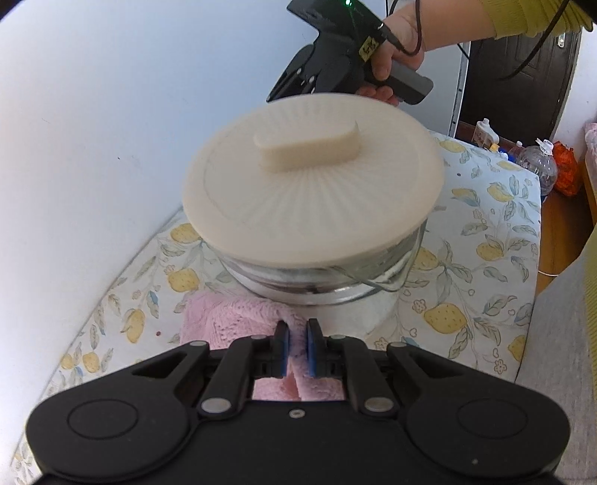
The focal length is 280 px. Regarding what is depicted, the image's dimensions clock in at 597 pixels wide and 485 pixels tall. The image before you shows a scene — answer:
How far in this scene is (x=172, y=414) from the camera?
52 mm

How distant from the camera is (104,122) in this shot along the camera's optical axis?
247mm

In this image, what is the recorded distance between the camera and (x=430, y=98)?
51.5 centimetres

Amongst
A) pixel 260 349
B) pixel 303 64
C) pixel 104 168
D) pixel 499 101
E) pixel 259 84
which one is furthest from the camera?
pixel 499 101

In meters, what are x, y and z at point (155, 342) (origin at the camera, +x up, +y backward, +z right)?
(-0.096, -0.273, -0.152)

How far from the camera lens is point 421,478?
3.5 cm

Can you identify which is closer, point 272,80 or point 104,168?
point 104,168

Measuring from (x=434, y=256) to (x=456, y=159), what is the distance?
0.19 m

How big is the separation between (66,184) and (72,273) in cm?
11.6

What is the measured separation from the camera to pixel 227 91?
374 millimetres

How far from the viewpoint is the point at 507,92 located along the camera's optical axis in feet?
3.60

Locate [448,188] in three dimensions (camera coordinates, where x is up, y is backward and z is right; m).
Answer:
(0.088, -0.332, 0.206)

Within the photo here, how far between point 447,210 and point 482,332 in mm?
158

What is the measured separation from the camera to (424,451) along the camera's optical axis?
4.1cm

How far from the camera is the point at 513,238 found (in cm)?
28.0

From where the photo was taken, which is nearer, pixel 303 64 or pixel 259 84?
pixel 303 64

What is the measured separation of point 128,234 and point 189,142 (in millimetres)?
155

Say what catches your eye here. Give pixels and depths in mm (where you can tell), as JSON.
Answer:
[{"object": "lidded glass container", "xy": [317, 261]}, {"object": "lemon-print tablecloth", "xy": [485, 261], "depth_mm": 272}, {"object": "pink cloth", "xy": [231, 321]}]
